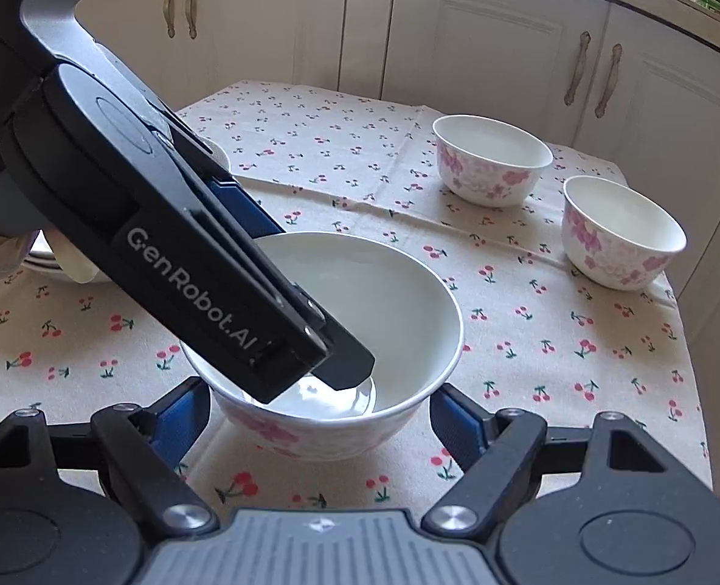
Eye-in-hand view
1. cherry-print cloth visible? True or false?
True
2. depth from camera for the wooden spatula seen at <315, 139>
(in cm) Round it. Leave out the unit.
Wooden spatula not found
